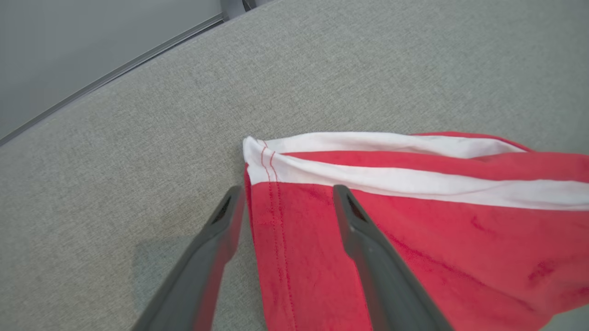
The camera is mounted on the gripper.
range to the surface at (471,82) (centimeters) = 23
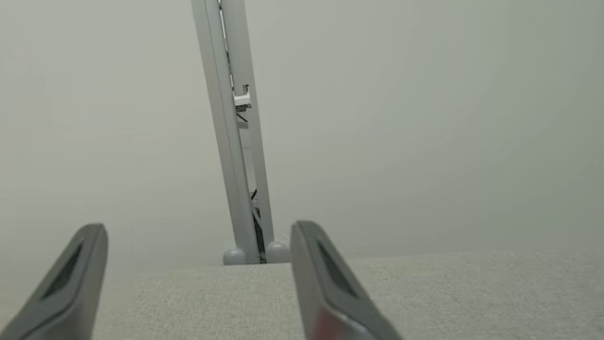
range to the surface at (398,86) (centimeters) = 67
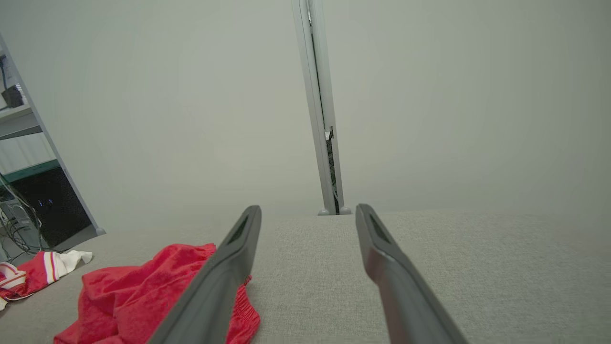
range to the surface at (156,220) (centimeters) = 88
